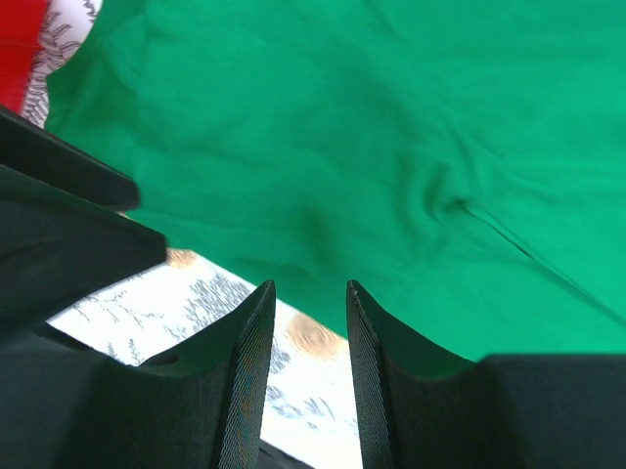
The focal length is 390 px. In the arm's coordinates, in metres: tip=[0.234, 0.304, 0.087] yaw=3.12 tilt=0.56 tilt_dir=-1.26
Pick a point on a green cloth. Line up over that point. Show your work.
Green cloth: at (424, 150)
Going straight down, the gripper lands at: (335, 232)
Offset right in the image: about 0.042 m
Offset up in the image: about 0.045 m
Image right, in the arm's axes = (cos(yaw), sin(yaw)) = (cos(3.12), sin(3.12)) = (-1.000, 0.022)
Image up, in the arm's axes = (-sin(yaw), cos(yaw)) = (-0.022, -1.000)
Move = offset right * image right + offset up * image up = 0.042 * (-1.000, 0.022) + 0.045 * (-0.022, -1.000) = (-0.043, -0.044) m
New position = tip + move = (0.234, 0.304) + (-0.043, -0.044) = (0.191, 0.260) m
Distance to move = sqrt((-0.043)^2 + (-0.044)^2) = 0.062 m
Lined up already (within 0.02 m)? 0.062 >= 0.02, so no
